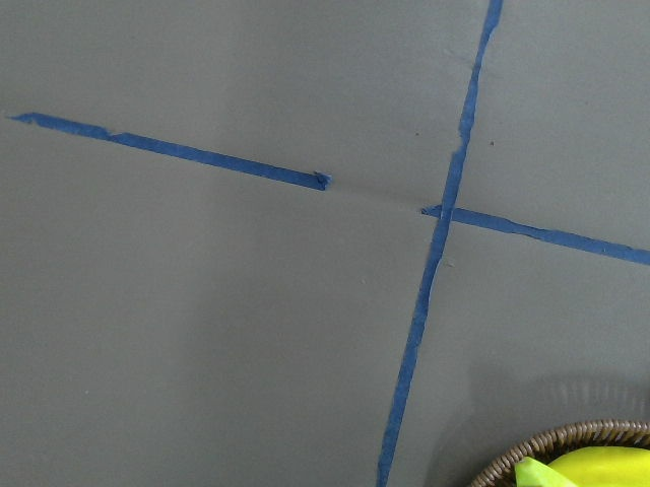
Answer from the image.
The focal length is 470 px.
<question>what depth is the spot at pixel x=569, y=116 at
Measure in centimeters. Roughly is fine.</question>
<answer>In camera coordinates, the spot at pixel x=569, y=116 has a depth of 34 cm.</answer>
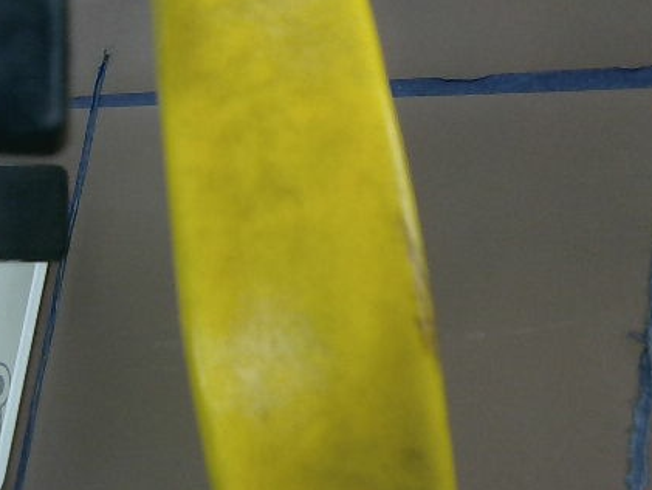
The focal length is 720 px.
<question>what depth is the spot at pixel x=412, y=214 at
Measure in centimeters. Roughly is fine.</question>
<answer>In camera coordinates, the spot at pixel x=412, y=214 has a depth of 11 cm.</answer>
